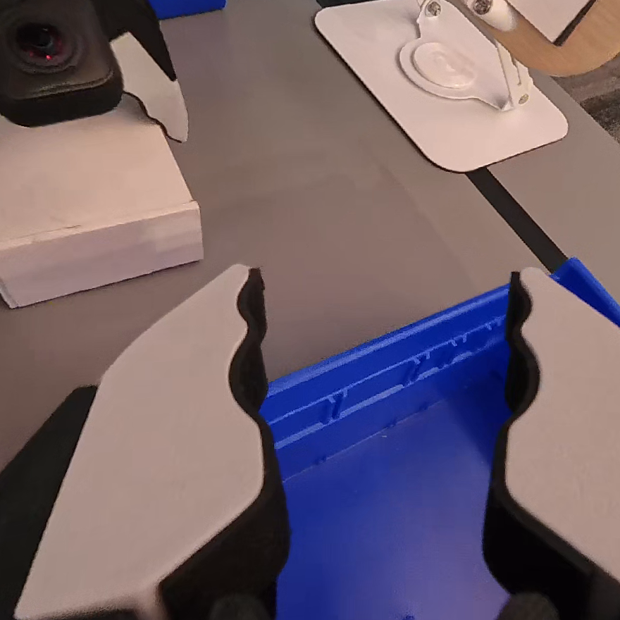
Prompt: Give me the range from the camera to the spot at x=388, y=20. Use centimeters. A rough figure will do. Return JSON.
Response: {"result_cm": 54}

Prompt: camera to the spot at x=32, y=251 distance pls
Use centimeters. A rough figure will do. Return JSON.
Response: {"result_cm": 31}

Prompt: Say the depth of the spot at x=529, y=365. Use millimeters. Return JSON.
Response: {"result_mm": 94}

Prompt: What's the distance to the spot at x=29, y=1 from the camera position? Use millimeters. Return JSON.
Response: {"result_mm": 218}

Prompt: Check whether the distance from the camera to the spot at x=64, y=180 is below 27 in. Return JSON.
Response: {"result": true}

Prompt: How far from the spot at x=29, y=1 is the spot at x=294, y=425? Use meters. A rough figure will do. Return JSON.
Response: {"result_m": 0.19}

